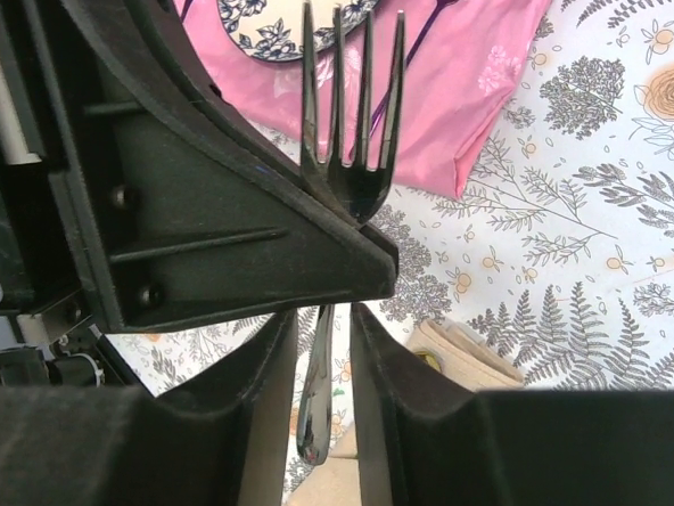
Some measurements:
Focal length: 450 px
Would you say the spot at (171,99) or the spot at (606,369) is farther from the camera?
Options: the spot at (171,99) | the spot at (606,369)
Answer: the spot at (606,369)
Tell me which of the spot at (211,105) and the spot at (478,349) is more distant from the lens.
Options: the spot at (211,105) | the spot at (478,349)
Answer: the spot at (478,349)
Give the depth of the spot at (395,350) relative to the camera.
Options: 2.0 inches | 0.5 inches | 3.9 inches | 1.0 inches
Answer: 3.9 inches
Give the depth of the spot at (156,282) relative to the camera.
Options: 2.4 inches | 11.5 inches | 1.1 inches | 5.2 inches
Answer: 5.2 inches
